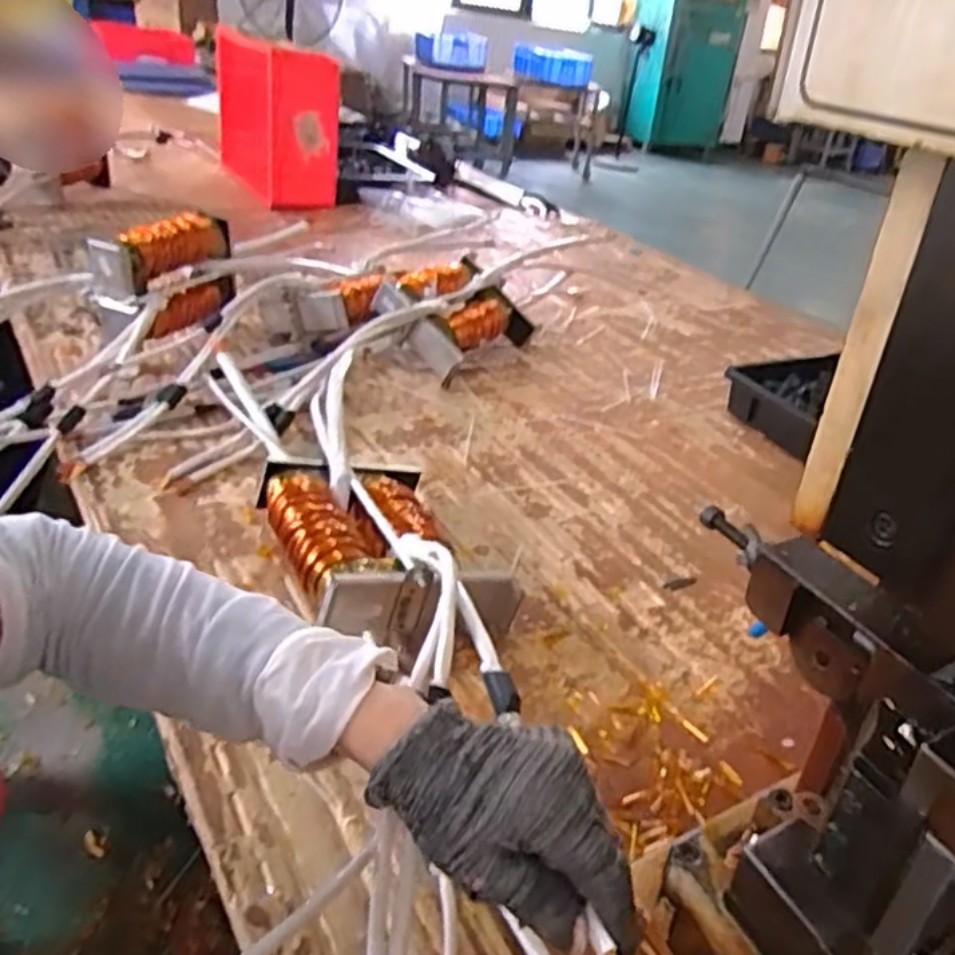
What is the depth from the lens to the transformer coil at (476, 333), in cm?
111.7
